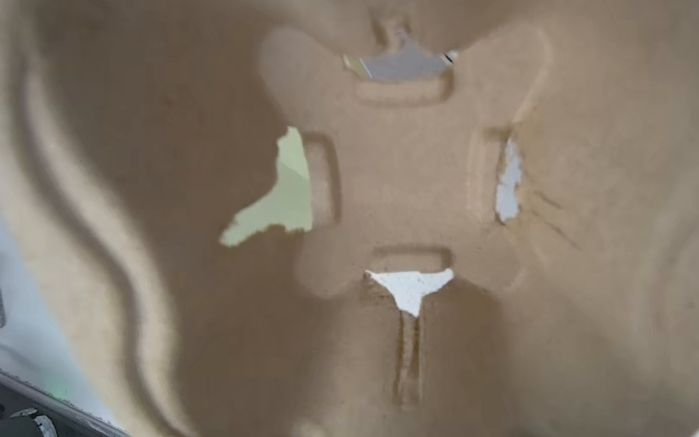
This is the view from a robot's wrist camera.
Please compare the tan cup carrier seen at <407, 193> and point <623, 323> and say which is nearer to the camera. point <623, 323>
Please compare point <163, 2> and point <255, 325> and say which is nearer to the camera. point <163, 2>
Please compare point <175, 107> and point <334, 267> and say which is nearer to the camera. point <175, 107>
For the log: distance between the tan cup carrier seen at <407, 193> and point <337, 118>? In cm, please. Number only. 2.2
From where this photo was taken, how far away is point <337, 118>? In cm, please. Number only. 9.0
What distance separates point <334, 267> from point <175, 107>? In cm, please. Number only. 5.1
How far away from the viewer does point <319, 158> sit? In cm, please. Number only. 9.4
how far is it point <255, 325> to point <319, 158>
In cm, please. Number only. 3.6
